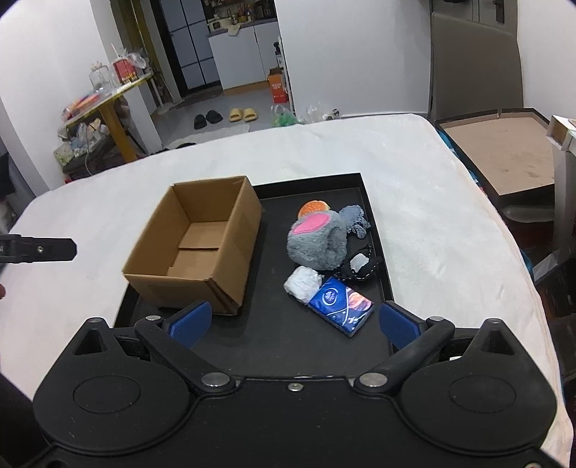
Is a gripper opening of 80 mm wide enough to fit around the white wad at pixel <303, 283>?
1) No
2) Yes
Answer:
2
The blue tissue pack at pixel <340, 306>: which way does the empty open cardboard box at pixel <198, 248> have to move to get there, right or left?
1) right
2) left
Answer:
1
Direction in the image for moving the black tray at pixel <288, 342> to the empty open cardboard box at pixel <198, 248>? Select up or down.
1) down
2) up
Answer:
2
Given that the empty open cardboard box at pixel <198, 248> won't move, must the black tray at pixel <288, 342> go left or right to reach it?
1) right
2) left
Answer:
2
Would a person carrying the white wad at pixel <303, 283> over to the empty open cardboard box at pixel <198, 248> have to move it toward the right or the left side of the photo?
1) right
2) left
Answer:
2
